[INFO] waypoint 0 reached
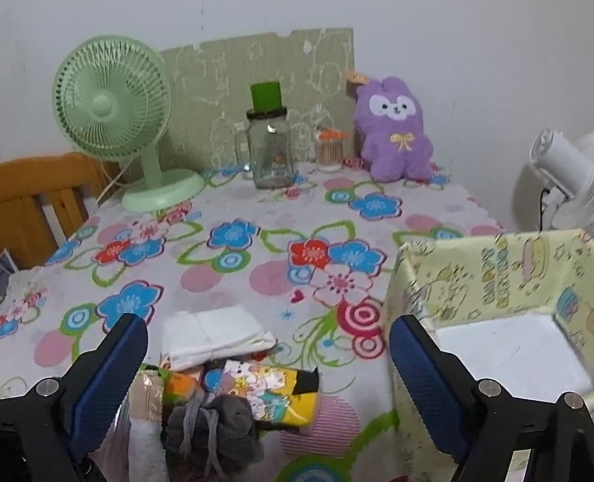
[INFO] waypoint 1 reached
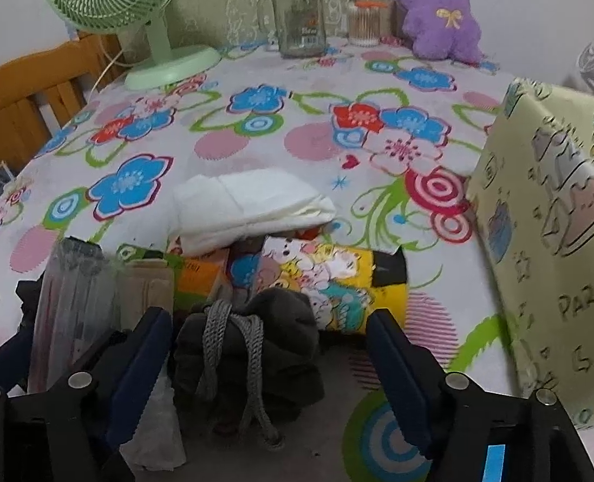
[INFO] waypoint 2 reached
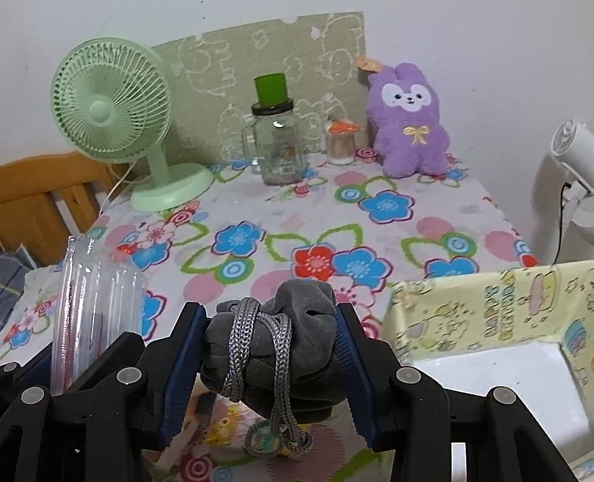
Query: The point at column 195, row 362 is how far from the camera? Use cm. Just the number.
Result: 9.9
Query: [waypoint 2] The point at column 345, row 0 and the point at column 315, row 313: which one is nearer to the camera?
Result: point at column 315, row 313
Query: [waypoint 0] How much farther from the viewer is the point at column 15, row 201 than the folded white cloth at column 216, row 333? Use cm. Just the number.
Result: 42.9
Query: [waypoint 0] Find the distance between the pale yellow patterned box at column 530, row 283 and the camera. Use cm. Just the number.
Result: 24.1
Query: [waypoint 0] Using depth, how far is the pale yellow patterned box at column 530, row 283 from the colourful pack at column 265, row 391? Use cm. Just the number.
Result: 23.9
